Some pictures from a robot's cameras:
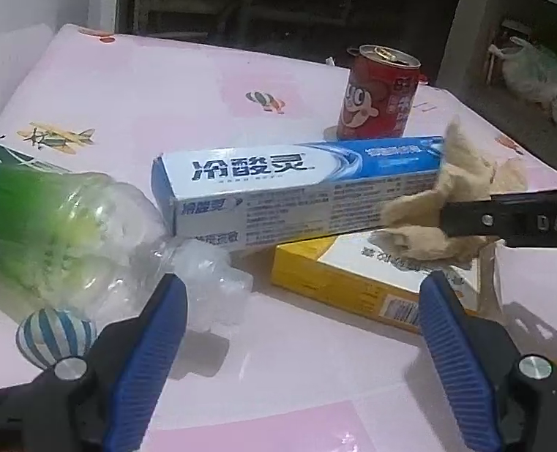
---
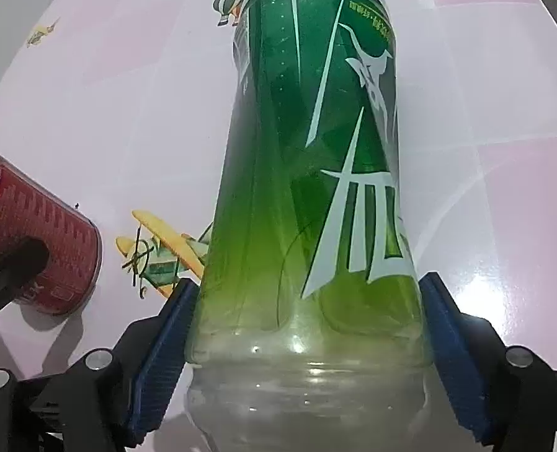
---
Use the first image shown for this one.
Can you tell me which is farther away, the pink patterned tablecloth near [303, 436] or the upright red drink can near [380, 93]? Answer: It would be the upright red drink can.
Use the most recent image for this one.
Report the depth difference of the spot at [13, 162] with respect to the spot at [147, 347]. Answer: About 193mm.
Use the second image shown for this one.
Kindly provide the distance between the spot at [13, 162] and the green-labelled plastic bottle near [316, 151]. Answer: About 306mm.
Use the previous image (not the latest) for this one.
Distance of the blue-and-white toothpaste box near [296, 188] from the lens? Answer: 225mm from the camera.
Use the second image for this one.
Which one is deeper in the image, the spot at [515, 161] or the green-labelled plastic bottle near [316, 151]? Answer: The spot at [515, 161].
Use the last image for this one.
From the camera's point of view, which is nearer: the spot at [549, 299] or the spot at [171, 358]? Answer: The spot at [171, 358].
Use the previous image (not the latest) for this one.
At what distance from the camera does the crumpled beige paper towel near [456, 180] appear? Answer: Depth: 230mm.
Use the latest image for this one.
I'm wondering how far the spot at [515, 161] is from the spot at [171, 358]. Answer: It's about 149mm.
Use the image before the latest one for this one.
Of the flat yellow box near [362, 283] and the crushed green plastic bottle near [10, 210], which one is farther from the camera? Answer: the flat yellow box
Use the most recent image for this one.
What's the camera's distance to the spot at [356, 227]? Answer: It's roughly 92mm from the lens.
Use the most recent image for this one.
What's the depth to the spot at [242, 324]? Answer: Its depth is about 84mm.
